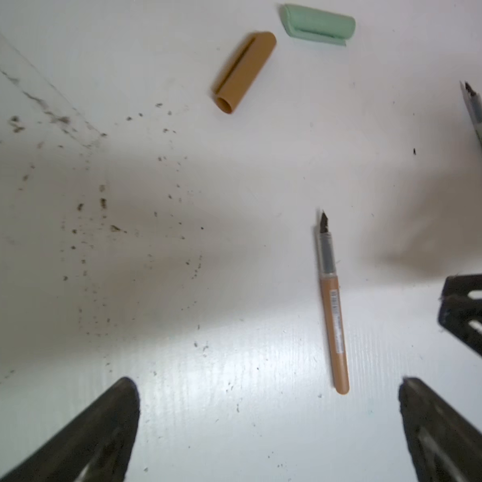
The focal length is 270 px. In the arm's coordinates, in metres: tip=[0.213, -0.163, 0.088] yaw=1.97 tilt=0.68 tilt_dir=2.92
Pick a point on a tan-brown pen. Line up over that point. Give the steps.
Tan-brown pen: at (329, 280)
Going straight down, the gripper lands at: (213, 338)
Error right in the picture ≈ 0.084 m
Error up in the picture ≈ 0.031 m
Picture right, in the arm's axes = (cos(yaw), sin(yaw)) = (cos(1.97), sin(1.97)) = (-0.389, 0.921)
Picture up, in the arm's axes = (-sin(yaw), cos(yaw)) = (-0.921, -0.389)
Move = error right × picture right + error up × picture up = 0.084 × (-0.389, 0.921) + 0.031 × (-0.921, -0.389) = (-0.061, 0.065) m
Target = tip + move = (0.213, -0.163) + (-0.061, 0.065) = (0.152, -0.098) m
Length of the move = √((-0.061)² + 0.065²) = 0.089 m
Lined up before the move (within 0.02 m)? 0.089 ≥ 0.02, so no
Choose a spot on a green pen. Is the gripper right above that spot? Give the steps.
Green pen: at (473, 103)
Going straight down, the gripper lands at: (213, 338)
Error right in the picture ≈ 0.249 m
Error up in the picture ≈ 0.188 m
Picture right, in the arm's axes = (cos(yaw), sin(yaw)) = (cos(1.97), sin(1.97)) = (-0.389, 0.921)
Picture up, in the arm's axes = (-sin(yaw), cos(yaw)) = (-0.921, -0.389)
Move = error right × picture right + error up × picture up = 0.249 × (-0.389, 0.921) + 0.188 × (-0.921, -0.389) = (-0.270, 0.156) m
Target = tip + move = (0.213, -0.163) + (-0.270, 0.156) = (-0.057, -0.007) m
Length of the move = √((-0.270)² + 0.156²) = 0.312 m
Lined up (within 0.02 m)? 0.312 ≥ 0.02, so no
